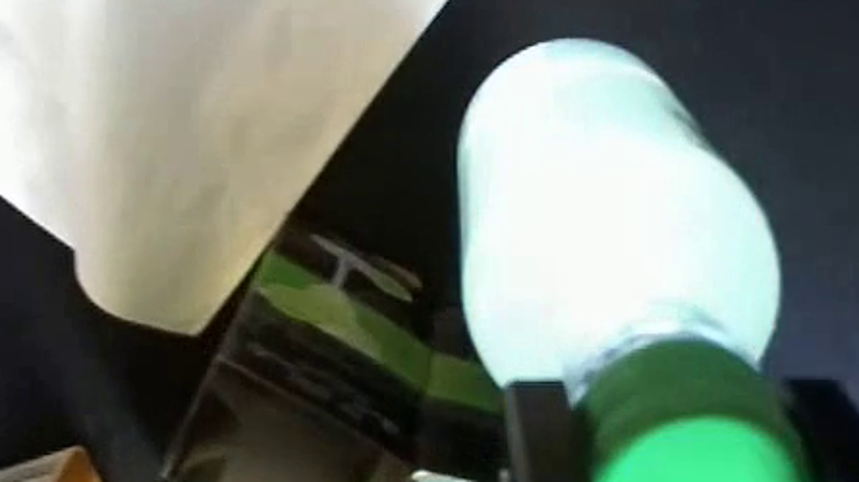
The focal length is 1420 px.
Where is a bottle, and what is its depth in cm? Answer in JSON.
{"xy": [624, 280], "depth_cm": 19.8}
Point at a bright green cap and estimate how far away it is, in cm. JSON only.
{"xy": [701, 479], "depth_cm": 15.8}
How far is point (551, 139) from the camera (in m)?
0.233
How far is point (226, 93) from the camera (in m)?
0.418
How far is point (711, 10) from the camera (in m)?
0.411
